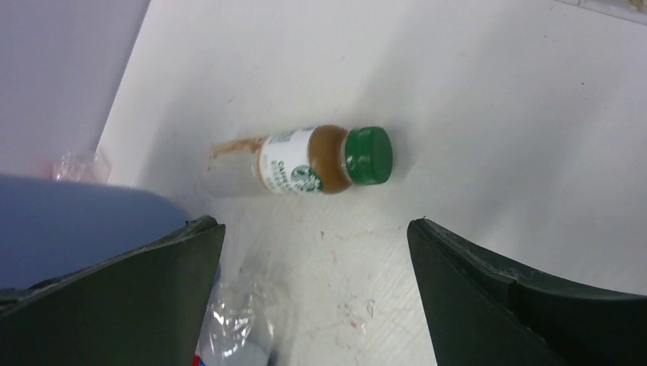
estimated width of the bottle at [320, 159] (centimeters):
4.8
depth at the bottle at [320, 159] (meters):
0.225
